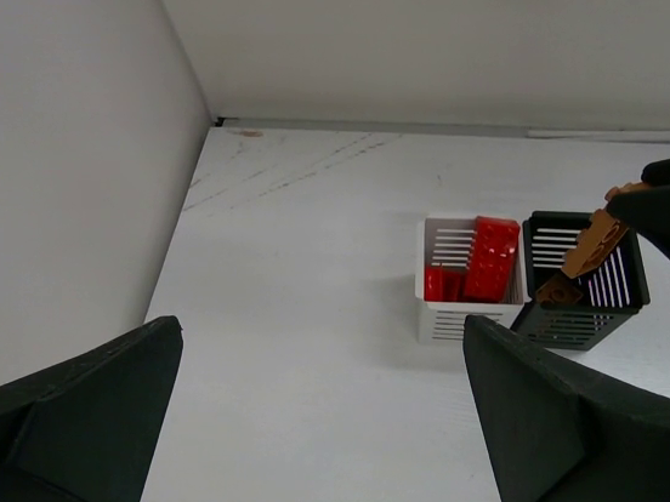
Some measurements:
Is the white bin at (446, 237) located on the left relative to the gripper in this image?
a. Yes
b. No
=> b. No
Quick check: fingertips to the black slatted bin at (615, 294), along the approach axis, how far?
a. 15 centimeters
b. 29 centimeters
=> a. 15 centimeters
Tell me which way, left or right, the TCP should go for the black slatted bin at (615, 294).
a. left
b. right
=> b. right
